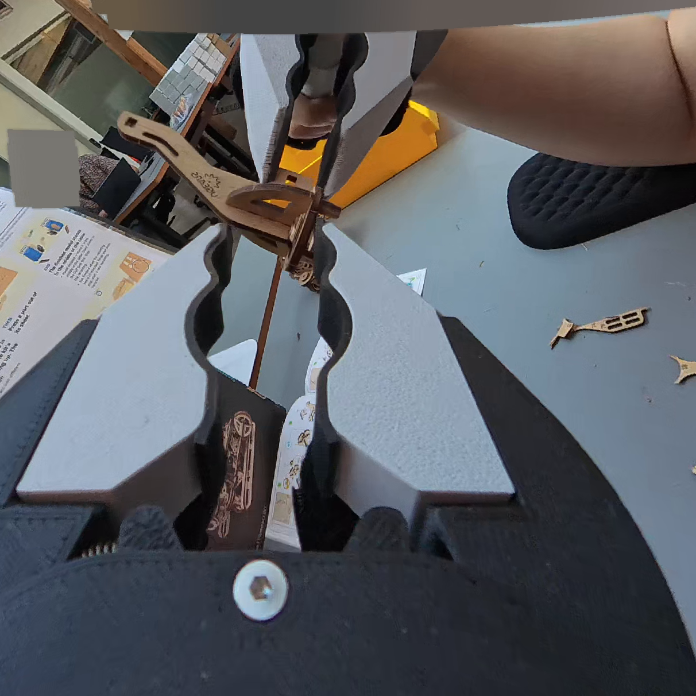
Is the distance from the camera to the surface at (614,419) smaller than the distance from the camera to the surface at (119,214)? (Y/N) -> Y
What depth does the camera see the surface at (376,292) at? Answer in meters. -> Approx. 0.103 m
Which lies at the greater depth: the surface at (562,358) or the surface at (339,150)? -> The surface at (562,358)
